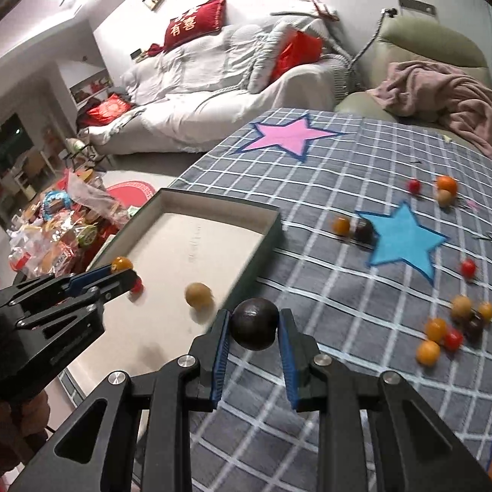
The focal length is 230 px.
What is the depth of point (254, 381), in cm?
18.4
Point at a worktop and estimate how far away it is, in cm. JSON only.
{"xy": [334, 302], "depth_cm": 21.1}
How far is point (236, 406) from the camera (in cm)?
17.3
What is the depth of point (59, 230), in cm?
54.2
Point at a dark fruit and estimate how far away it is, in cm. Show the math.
Location: (254, 323)
Edge pixels: (248, 349), (259, 297)
Size in the image = √((259 - 248)² + (349 - 297)²) = 53 px
Real size ≈ 2.8 cm
Depth = focal length × real size / size in the image = 230 × 2.8 / 53 = 12.2 cm
